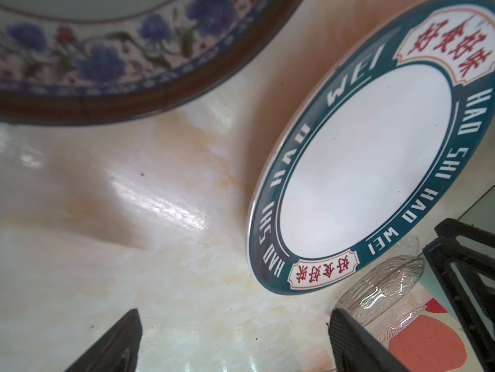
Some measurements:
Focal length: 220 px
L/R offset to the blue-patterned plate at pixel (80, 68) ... left: 0.041 m
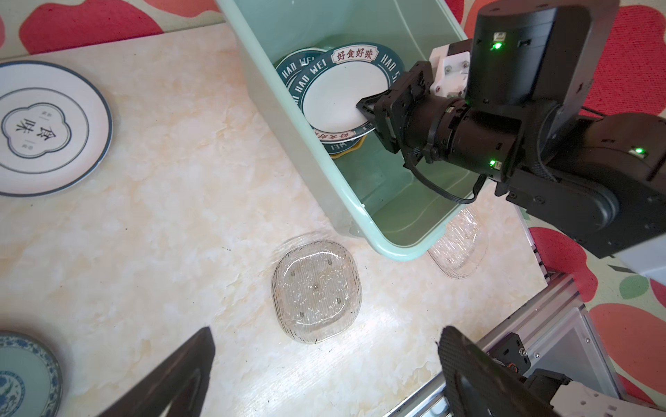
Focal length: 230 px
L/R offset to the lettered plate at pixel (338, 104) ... right: 0.021 m
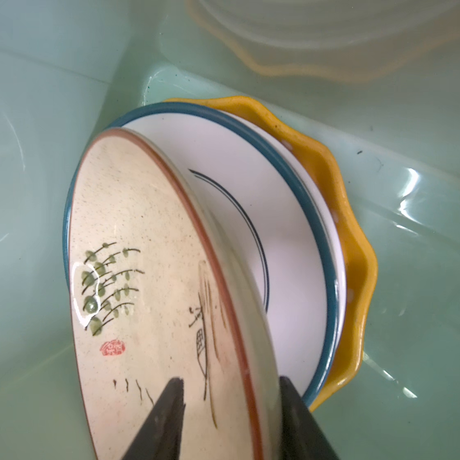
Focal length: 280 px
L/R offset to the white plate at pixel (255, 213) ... right: 0.014 m
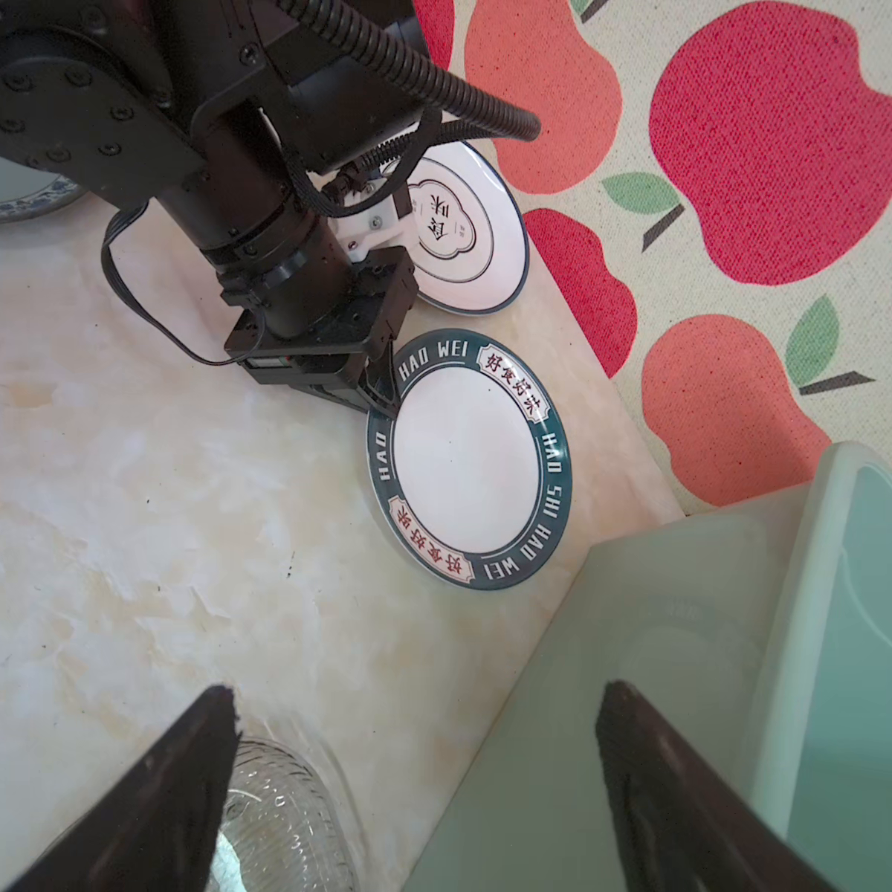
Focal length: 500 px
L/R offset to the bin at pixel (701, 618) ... right: 0.148 m
